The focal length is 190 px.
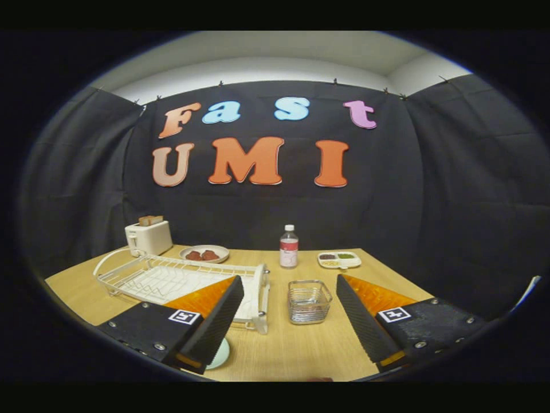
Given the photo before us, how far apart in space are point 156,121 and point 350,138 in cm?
108.2

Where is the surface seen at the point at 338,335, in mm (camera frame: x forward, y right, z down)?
(245, 111, 263)

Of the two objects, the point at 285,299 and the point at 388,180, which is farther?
the point at 388,180

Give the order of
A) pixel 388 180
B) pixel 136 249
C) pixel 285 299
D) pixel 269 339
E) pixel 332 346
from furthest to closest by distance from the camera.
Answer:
1. pixel 388 180
2. pixel 136 249
3. pixel 285 299
4. pixel 269 339
5. pixel 332 346

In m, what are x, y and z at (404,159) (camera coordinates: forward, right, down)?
(0.728, 0.621, -0.273)

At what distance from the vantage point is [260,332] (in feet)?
0.859

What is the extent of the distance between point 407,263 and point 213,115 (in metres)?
1.295

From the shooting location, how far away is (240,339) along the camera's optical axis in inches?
9.66

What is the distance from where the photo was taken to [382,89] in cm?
75.9

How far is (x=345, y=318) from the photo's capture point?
0.295 metres

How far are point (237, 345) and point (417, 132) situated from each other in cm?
119.6

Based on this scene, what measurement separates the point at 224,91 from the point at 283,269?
3.319 ft

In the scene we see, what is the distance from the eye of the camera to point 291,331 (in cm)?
27.0

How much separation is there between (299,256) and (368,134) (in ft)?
2.314

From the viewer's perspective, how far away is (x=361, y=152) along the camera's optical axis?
75.2 cm

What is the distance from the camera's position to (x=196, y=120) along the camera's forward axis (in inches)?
32.24

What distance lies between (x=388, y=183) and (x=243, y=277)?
2.467ft

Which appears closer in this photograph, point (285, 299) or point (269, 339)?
point (269, 339)

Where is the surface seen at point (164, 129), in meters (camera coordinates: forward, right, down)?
(0.842, -0.630, -0.504)

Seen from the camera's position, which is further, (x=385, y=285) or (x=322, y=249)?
(x=322, y=249)

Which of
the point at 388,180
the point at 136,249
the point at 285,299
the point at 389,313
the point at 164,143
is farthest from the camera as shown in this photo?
the point at 164,143

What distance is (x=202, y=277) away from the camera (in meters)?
0.493

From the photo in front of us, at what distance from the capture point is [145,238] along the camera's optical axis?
58.1 cm
